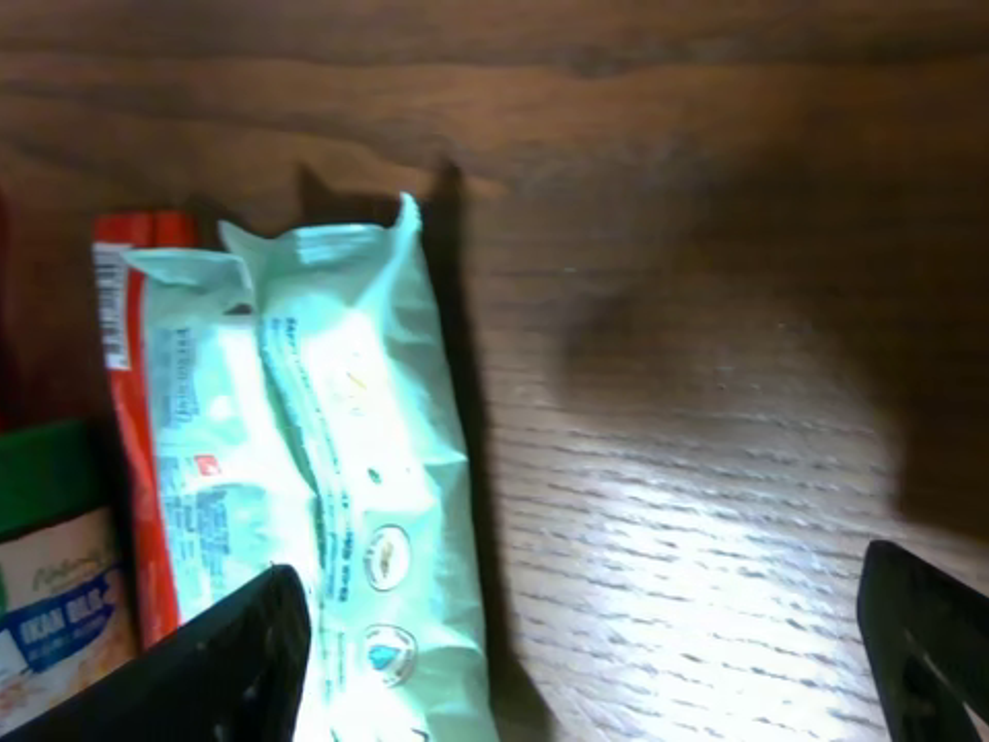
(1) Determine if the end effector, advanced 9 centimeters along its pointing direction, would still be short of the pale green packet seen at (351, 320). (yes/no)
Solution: no
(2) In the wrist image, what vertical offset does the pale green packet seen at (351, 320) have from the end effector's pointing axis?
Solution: up by 2.8 centimeters
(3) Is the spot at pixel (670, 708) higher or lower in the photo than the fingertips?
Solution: lower
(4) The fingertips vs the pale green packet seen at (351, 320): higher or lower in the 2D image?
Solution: lower
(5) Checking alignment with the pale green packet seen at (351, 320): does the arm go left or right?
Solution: left
